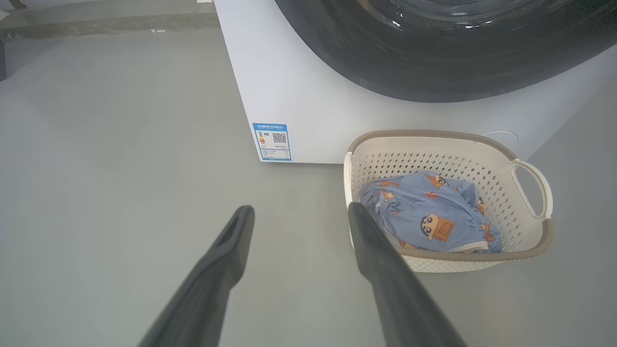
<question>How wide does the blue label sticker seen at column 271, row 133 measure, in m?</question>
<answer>0.066 metres</answer>
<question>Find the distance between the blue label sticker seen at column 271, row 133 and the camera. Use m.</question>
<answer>0.470 metres</answer>
